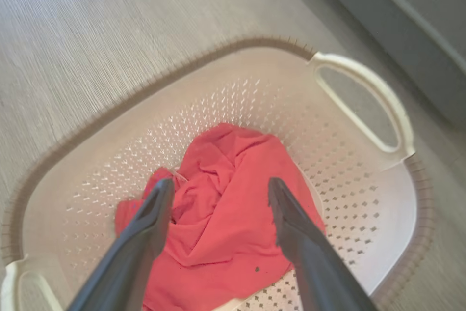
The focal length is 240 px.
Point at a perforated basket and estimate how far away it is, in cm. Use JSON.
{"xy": [356, 193], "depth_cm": 24.5}
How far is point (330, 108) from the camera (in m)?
0.224
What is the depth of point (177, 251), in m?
0.269
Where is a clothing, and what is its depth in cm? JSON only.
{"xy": [224, 222], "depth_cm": 25.9}
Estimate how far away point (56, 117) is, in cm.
35.3
